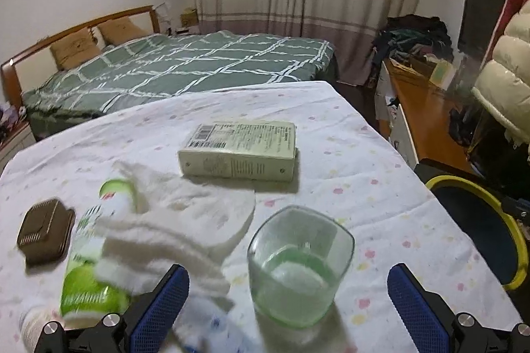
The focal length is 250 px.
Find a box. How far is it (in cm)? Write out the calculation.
Pixel: (240, 151)
Endpoints: (180, 148), (296, 152)
Size in the image = √((296 - 180)² + (152 - 148)²) = 116 px
Physical size ≈ 11.5 cm
Depth = focal length · physical size / size in the image = 250 · 11.5 / 116 = 24.8 cm
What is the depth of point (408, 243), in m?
0.205
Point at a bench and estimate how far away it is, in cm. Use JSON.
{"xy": [368, 193], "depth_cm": 24.8}
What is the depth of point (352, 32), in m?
2.262
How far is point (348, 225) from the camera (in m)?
0.215
